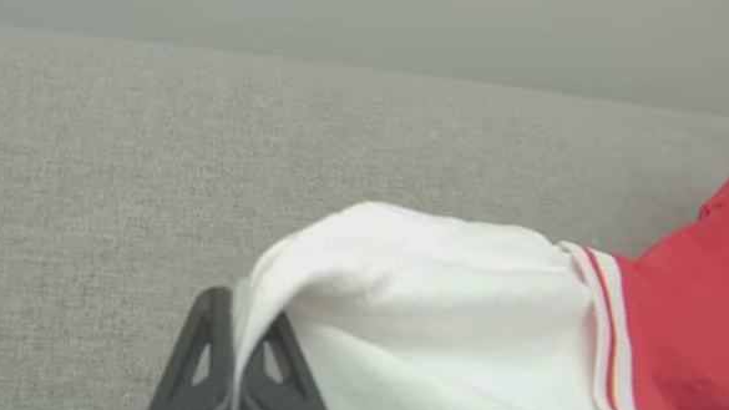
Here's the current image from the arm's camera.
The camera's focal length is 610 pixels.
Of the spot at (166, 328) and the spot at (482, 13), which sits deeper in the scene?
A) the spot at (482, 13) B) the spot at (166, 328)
A)
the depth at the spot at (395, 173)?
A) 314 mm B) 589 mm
A)
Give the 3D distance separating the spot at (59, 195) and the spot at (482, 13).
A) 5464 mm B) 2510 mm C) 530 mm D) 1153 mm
C)
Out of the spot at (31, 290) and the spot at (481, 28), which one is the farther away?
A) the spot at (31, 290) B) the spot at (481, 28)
B)
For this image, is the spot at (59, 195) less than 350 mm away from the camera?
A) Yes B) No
A)
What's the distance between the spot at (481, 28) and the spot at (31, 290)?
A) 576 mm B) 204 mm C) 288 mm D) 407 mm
A)
